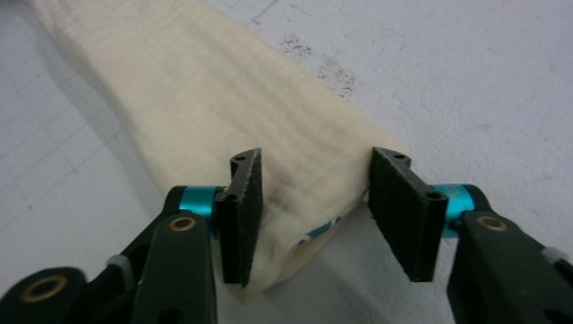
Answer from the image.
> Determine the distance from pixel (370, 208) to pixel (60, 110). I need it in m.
Approximately 0.168 metres
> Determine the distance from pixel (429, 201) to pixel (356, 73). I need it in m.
Approximately 0.087 metres
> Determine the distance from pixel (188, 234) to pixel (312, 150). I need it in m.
Approximately 0.058 metres
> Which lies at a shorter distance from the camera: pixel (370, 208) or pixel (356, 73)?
Pixel (370, 208)
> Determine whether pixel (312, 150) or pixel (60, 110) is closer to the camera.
Pixel (312, 150)
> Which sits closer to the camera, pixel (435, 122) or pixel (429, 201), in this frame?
Pixel (429, 201)
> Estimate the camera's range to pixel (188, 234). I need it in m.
Approximately 0.063 metres
